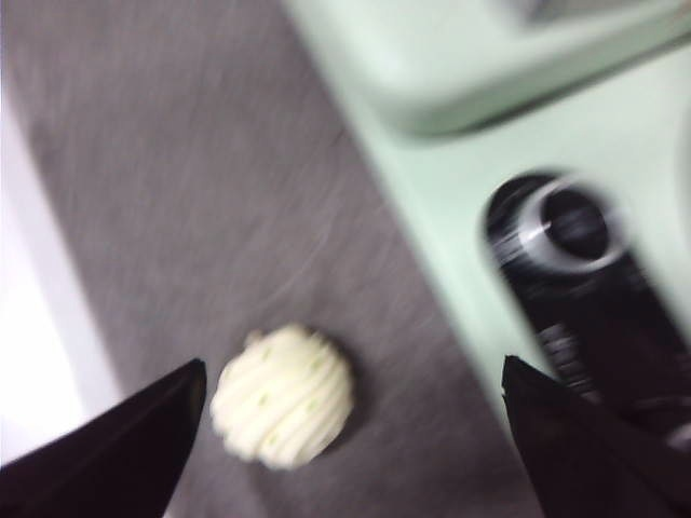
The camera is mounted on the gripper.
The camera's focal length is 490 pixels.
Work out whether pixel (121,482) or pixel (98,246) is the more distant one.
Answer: Pixel (98,246).
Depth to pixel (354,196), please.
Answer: ~0.235 m.
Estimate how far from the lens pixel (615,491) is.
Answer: ~0.077 m.
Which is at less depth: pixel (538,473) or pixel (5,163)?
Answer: Pixel (538,473).
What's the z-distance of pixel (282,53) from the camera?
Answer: ~0.248 m.
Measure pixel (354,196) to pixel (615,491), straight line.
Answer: ~0.176 m.
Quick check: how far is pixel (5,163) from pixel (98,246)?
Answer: ~0.065 m.
